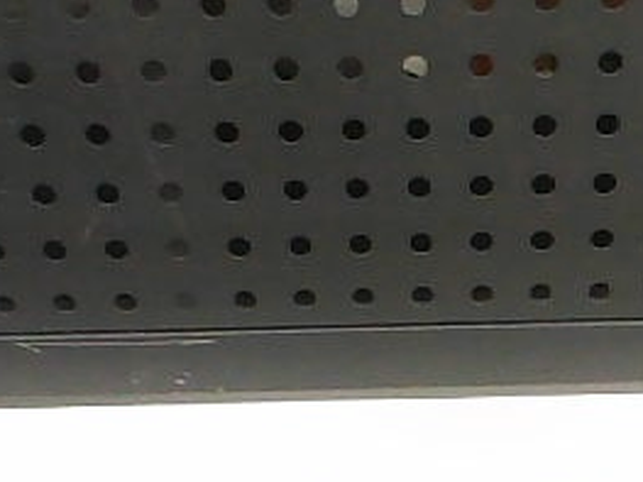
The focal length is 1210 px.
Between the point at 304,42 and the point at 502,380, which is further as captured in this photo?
the point at 502,380

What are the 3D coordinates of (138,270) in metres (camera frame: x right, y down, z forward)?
(-0.048, 0.008, 0.324)

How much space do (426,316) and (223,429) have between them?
65 millimetres

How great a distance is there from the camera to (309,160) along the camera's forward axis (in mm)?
307

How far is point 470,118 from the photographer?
0.980ft

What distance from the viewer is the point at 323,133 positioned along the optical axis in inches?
11.97

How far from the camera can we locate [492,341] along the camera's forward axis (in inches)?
12.78

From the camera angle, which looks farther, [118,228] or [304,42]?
[118,228]

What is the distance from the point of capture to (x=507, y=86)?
0.295 m

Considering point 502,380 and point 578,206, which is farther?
point 502,380

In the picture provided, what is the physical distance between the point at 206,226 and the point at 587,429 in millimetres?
117

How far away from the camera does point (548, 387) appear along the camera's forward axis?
33.2 centimetres

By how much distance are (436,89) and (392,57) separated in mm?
13

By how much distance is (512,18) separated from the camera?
28.8 centimetres

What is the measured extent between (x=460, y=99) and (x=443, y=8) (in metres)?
0.023

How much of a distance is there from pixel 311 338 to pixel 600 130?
0.095 metres

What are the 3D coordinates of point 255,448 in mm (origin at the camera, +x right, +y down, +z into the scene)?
(-18, 57, 333)

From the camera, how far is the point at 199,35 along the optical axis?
297 millimetres

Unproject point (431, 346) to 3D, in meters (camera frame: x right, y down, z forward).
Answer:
(0.030, 0.029, 0.327)

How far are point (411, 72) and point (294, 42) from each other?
0.029 metres

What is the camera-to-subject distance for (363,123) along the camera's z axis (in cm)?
30.6
